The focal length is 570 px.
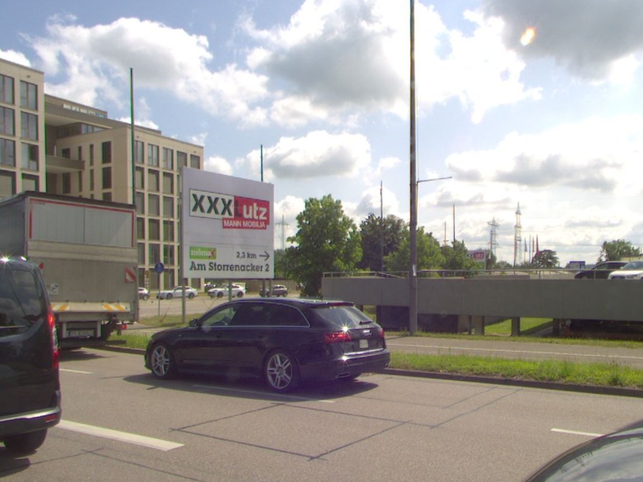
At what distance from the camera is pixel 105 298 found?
581 inches

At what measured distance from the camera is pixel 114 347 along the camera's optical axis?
16.5 meters

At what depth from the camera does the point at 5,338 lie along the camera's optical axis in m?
5.12

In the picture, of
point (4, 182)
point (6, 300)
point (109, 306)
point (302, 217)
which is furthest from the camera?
point (4, 182)

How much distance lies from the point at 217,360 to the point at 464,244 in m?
52.9

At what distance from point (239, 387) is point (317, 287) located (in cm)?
2978

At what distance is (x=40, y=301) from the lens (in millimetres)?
5472

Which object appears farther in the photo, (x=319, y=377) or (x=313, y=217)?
(x=313, y=217)

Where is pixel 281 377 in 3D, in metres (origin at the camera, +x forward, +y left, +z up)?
(8.83, 0.61, -2.02)

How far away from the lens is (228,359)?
9572 mm

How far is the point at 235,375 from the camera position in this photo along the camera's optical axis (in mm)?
9563

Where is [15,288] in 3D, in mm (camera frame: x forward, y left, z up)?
(5974, 2974, -457)

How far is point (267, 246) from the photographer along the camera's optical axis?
26.8 metres

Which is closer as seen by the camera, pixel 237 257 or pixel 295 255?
pixel 237 257

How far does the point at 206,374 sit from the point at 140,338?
728cm

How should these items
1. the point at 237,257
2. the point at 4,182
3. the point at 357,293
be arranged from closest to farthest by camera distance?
the point at 237,257 → the point at 357,293 → the point at 4,182

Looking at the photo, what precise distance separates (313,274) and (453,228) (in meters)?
34.0

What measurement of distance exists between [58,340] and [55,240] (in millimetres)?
9433

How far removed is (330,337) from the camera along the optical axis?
8.49 metres

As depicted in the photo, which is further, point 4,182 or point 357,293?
point 4,182

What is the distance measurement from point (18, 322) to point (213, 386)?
4.40 metres

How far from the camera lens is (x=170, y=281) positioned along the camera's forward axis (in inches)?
3162

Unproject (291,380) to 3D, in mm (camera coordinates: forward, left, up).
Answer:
(8661, 445, -2030)
